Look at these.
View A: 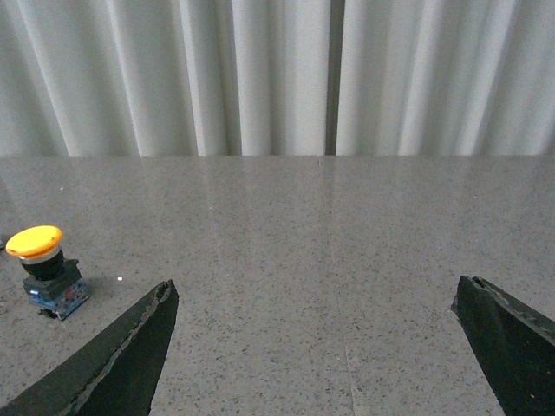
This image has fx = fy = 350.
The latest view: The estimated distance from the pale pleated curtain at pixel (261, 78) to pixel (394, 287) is 17.2 inches.
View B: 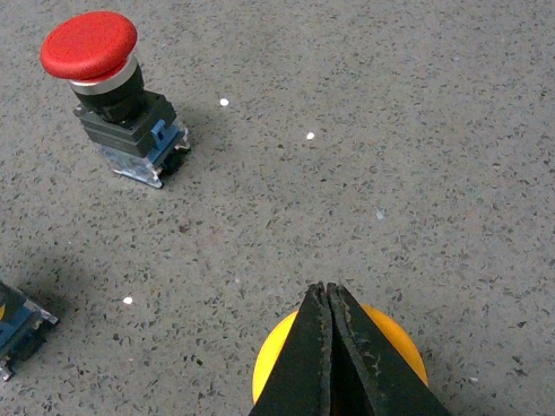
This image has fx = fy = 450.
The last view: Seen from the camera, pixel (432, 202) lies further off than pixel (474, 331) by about 1.2 inches.
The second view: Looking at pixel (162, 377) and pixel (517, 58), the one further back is pixel (517, 58).
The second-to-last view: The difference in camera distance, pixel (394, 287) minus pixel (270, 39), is -10.0 inches.
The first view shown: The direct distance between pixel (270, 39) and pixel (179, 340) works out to 20.2 inches.
